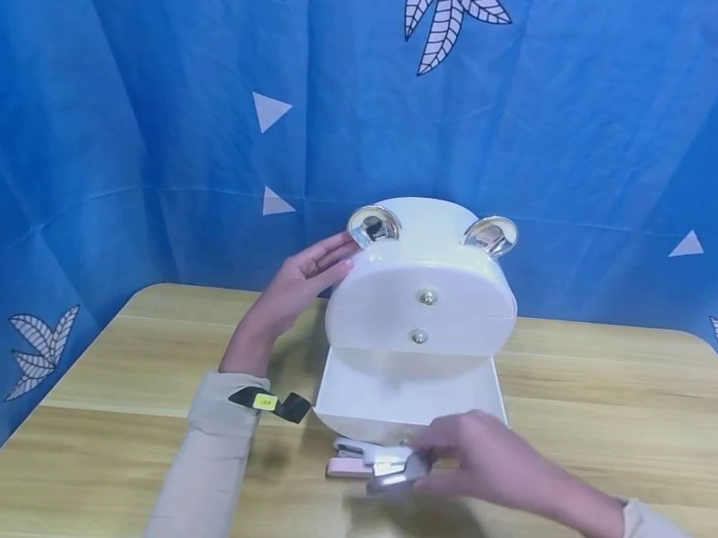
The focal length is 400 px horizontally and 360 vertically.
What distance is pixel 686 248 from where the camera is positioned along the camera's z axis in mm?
573

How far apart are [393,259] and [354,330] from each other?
11.1 cm

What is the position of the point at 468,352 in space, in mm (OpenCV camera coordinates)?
(139, 116, 507)

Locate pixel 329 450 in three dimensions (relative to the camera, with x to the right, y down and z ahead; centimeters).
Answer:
(-3.4, 24.3, 49.9)

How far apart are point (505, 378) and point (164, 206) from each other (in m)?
0.620

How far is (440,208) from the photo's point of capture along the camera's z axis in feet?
1.810

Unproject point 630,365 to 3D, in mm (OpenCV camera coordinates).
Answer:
(433, 170, 623)

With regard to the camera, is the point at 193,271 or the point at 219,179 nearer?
the point at 219,179

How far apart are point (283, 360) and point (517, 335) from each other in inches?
16.98

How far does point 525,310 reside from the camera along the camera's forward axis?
72.2cm

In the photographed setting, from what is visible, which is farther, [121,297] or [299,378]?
[121,297]

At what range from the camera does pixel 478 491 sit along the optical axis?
1.115 feet

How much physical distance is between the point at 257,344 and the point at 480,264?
0.265 m

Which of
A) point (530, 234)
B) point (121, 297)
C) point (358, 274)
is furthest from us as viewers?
point (121, 297)

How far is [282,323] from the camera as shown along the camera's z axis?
1.454 ft

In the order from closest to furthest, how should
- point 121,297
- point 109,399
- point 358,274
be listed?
point 358,274 < point 109,399 < point 121,297

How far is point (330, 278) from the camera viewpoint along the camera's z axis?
1.474ft

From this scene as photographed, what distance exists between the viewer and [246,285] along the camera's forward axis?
29.06 inches

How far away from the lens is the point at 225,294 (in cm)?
73.5

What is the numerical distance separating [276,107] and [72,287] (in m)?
0.394

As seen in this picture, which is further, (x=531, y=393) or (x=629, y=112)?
(x=531, y=393)

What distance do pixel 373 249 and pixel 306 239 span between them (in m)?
0.205

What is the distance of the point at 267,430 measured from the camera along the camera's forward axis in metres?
0.522
